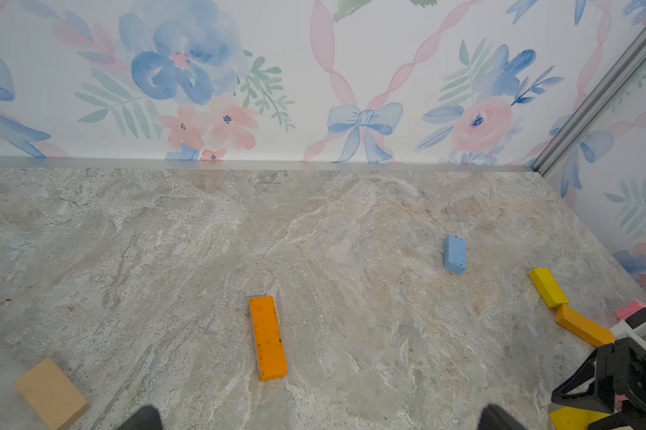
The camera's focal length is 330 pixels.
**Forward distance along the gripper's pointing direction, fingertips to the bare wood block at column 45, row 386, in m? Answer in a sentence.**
Along where the gripper points, the separation between its tips and the bare wood block at column 45, row 386 is 0.138 m.

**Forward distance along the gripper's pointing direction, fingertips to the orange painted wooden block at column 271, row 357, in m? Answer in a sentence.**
Along where the gripper points, the separation between its tips and the orange painted wooden block at column 271, row 357 is 0.192 m.

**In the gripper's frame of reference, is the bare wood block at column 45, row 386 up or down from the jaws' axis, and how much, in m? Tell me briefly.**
It's 0.158 m down in the gripper's frame.

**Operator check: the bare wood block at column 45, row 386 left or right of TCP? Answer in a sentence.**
To center on the bare wood block at column 45, row 386, the arm must translate left.

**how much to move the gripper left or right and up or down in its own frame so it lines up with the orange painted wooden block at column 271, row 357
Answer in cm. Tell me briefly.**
You'd move 5.4 cm left and 18.2 cm down.

